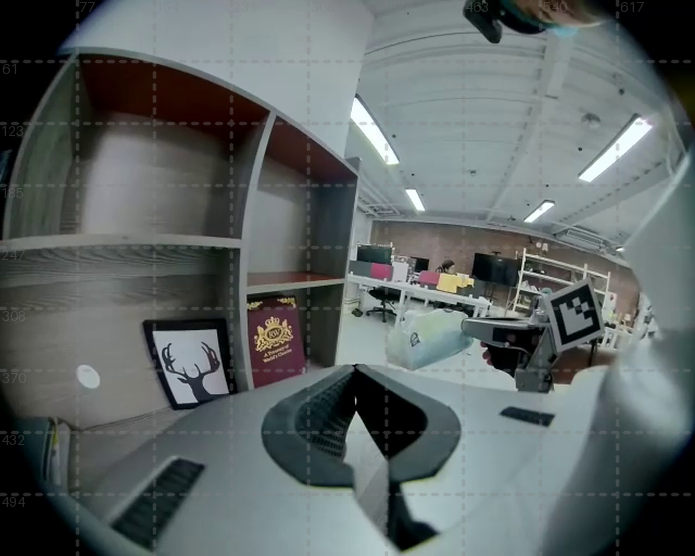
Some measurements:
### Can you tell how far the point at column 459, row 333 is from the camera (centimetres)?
21.9 cm

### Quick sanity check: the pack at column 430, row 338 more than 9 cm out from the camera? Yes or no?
Yes

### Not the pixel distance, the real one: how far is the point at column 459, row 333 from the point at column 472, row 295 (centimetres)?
221.0 cm

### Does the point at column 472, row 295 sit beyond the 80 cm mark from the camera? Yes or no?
Yes

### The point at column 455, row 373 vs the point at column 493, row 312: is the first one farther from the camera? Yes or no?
No

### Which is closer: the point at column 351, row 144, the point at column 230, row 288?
The point at column 230, row 288

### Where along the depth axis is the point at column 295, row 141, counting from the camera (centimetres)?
24.4 cm

